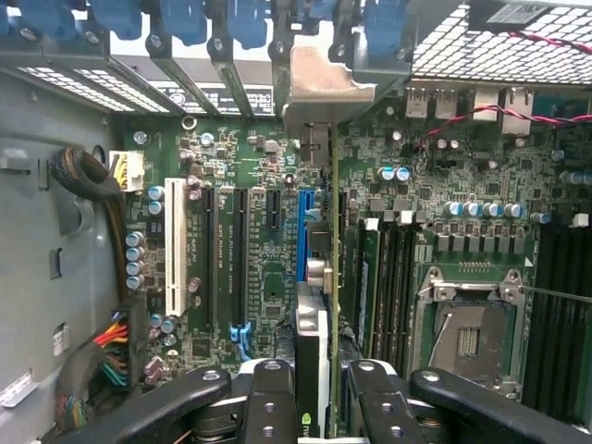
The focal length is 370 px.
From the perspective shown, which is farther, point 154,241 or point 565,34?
point 154,241

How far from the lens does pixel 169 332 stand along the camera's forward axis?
0.236 metres

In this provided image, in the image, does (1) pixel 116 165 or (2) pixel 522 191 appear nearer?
(1) pixel 116 165

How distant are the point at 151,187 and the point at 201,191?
0.110ft

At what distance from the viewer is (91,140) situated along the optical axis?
0.202m

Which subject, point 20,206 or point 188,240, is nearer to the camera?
point 20,206

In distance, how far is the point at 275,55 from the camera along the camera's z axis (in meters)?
0.123

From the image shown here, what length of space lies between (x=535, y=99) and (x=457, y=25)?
0.130m

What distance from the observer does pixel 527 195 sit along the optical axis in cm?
24.1

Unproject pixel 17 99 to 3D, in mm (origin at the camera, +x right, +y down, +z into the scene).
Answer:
(-112, -51, 145)

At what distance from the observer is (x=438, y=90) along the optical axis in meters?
0.213

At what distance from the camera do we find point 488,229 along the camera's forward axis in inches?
9.52

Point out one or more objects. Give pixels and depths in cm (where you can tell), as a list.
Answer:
- gpu (313,344)
- CPU socket (466,338): 24.9 cm
- motherboard (259,269): 24.0 cm

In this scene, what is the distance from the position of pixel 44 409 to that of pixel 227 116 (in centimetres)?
17.9

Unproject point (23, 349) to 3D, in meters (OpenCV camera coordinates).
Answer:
(-0.117, 0.053, 0.155)

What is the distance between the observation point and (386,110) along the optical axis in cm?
22.3

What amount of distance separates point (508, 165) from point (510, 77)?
0.219ft

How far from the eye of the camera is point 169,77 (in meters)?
0.142
